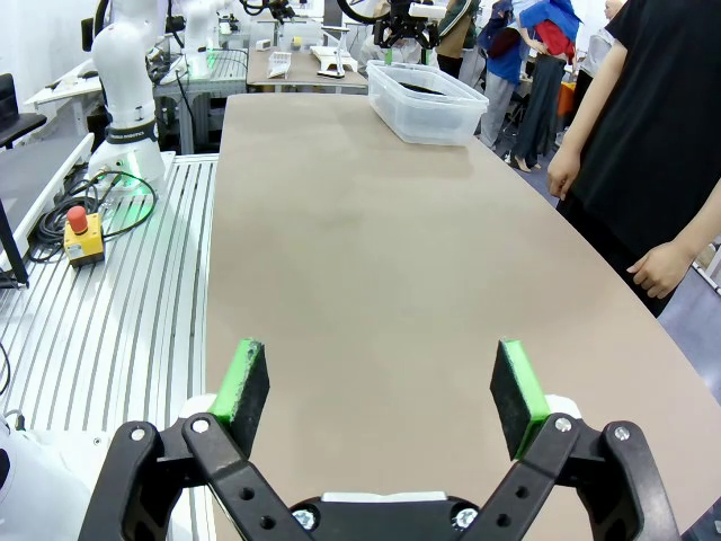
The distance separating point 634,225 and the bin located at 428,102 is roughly 0.527 meters.
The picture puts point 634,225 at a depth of 0.753 meters.
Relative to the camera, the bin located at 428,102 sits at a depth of 0.754 meters.
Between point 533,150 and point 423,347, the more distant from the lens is point 533,150.
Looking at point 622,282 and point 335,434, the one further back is point 622,282.
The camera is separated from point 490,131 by 3.349 meters.
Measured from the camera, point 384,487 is 0.294 meters away.
